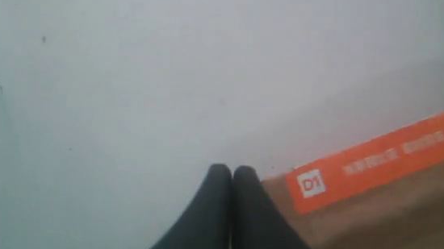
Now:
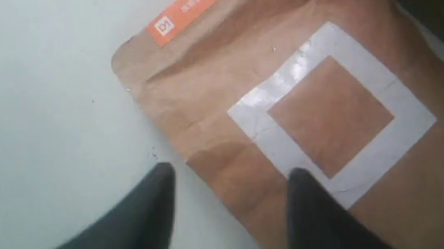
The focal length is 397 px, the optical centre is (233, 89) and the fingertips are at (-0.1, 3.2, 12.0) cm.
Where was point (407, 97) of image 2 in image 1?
out of view
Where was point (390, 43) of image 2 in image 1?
out of view
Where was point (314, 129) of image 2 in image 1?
out of view
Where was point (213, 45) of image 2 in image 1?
[370, 246]
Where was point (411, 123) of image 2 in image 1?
out of view
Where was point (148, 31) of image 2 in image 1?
[286, 180]
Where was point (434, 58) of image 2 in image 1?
out of view
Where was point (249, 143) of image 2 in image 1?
out of view
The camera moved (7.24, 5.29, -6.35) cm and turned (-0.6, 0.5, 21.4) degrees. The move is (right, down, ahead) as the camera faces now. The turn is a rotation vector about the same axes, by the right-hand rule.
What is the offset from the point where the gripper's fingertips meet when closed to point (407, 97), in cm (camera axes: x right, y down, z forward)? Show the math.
In image 1: out of view, so can't triangulate
Depth by eye ≈ 17.4 cm
Right of the camera = (x - centre x) · depth / focal length = (407 - 233) · 17.4 / 397 = 7.6 cm
Down from the camera = (y - centre y) · depth / focal length = (97 - 89) · 17.4 / 397 = 0.4 cm
From the fingertips = (right, down, depth) - fingertips = (7.6, 0.4, 17.4) - (-0.1, 3.2, 12.0) = (7.7, -2.8, 5.4) cm
Between the fingers? no
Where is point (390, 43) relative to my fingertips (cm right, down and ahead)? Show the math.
In image 1: out of view, so can't triangulate
Depth by eye ≈ 18.0 cm
Right of the camera = (x - centre x) · depth / focal length = (390 - 233) · 18.0 / 397 = 7.1 cm
Down from the camera = (y - centre y) · depth / focal length = (43 - 89) · 18.0 / 397 = -2.1 cm
From the fingertips = (right, down, depth) - fingertips = (7.1, -2.1, 18.0) - (-0.1, 3.2, 12.0) = (7.2, -5.3, 6.0) cm
Between the fingers? no
